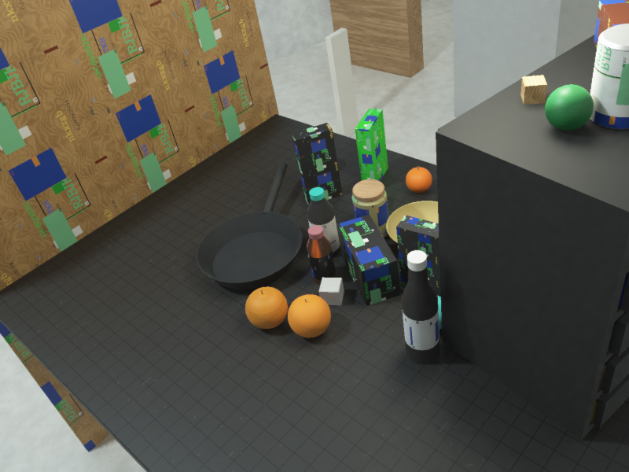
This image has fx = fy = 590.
Given the bottle at <420, 312> and point <251, 281>, return the one closer to the camera.
the bottle at <420, 312>

Is it point <290, 157> or point <26, 333> that's farther from the camera?
point <290, 157>

Which is the more faraway one, point <428, 177> or point <586, 432>?
point <428, 177>

Compute the depth of the box at <318, 160> in camera coordinates.
1.40 meters

Depth ordering question: point <291, 416> in front of point <525, 116> relative to the camera? Reply YES or NO.
NO

What is the distance between the bottle at <420, 312> and the box at <318, 160>, measured point to point?
0.55 meters

Kindly provide the distance between point <26, 333> and point <291, 416>.
0.64 meters

